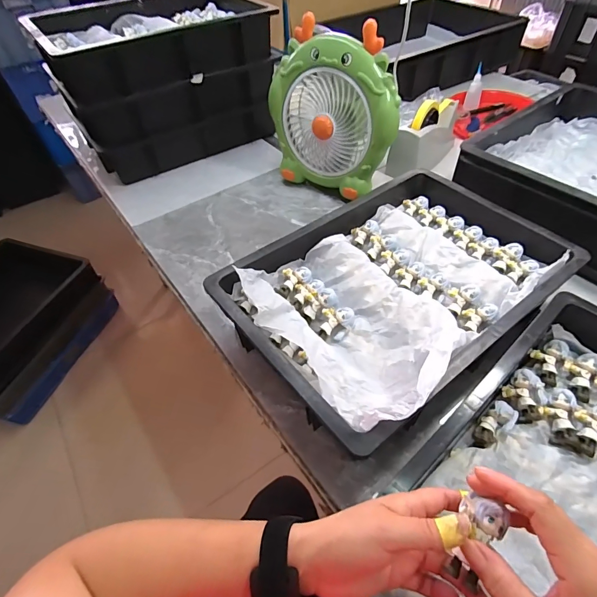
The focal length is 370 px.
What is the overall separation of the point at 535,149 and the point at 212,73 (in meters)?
0.662

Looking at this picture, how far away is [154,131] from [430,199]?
0.559m

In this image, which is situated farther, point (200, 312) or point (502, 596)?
point (200, 312)

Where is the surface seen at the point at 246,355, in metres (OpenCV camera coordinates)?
(-0.073, 0.081, 0.511)

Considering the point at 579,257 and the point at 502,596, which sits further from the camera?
the point at 579,257

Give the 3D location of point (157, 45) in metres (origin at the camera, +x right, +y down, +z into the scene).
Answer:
(-0.252, -0.450, 0.685)

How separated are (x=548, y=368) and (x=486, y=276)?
0.145 metres

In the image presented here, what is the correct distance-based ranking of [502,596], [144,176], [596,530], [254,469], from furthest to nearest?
[254,469] > [144,176] > [596,530] > [502,596]

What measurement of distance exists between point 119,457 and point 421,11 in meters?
2.116

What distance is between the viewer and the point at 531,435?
0.395 metres

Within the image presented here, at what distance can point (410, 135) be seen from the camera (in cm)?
73.0

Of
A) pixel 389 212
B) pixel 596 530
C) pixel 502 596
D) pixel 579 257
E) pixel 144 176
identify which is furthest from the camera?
pixel 144 176

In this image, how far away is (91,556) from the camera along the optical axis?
273 millimetres

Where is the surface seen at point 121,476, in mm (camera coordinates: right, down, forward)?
(-798, 809, 1625)

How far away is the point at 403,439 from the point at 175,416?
1.526 m

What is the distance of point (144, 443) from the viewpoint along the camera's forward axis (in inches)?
65.96

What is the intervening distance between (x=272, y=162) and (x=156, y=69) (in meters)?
0.295

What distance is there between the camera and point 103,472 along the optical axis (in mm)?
1602

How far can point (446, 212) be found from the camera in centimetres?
62.3

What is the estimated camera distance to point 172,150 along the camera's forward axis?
0.819 metres

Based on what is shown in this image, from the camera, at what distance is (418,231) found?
58.6 cm

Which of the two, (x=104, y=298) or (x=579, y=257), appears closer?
(x=579, y=257)

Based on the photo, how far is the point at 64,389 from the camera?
1.589m
